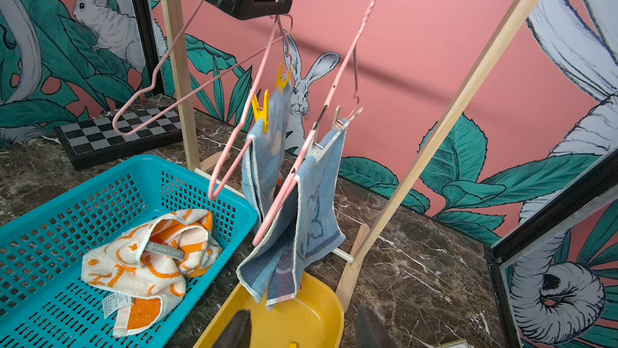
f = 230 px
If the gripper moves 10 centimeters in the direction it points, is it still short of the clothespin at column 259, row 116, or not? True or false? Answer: true
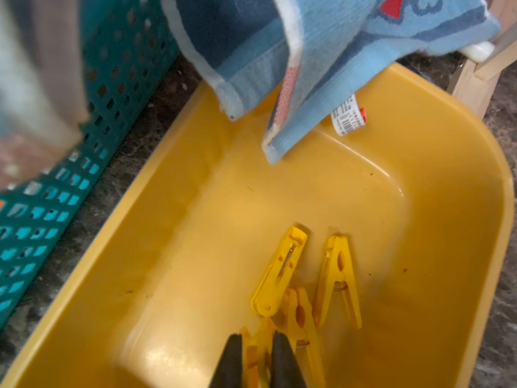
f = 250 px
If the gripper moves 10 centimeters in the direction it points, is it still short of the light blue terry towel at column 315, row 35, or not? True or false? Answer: false
